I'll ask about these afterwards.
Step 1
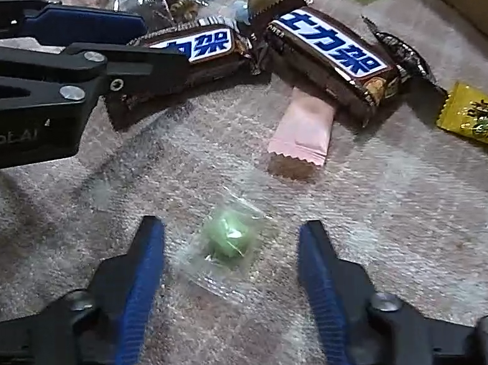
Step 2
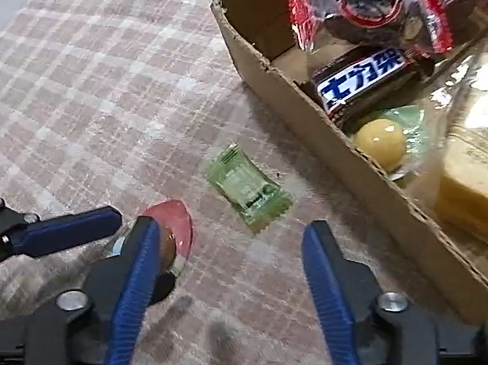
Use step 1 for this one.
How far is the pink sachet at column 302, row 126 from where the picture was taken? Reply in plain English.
Looks like 15.2 cm.
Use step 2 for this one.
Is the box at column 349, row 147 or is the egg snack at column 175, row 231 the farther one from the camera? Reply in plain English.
The egg snack is deeper.
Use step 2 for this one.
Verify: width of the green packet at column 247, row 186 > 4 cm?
No
